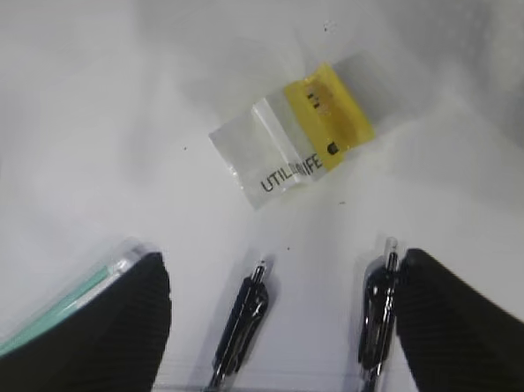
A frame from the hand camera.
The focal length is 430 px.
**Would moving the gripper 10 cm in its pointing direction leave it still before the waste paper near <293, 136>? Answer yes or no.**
No.

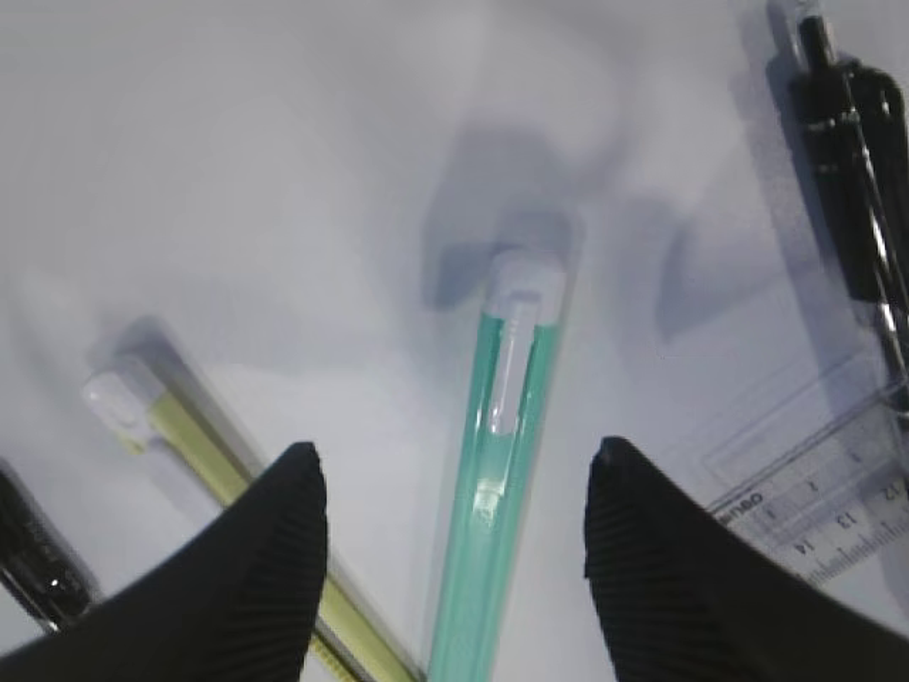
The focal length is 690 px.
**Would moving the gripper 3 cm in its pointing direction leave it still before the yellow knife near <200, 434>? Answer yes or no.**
Yes.

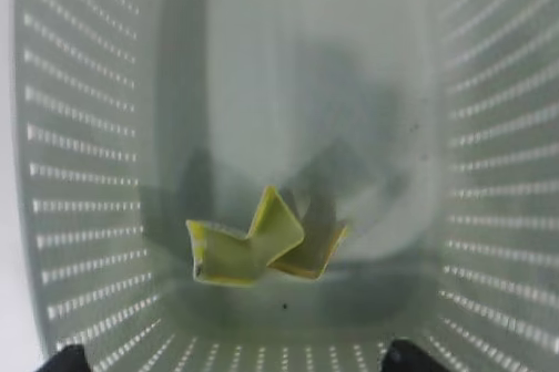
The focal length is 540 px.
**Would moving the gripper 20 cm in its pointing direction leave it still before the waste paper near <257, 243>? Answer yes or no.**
No.

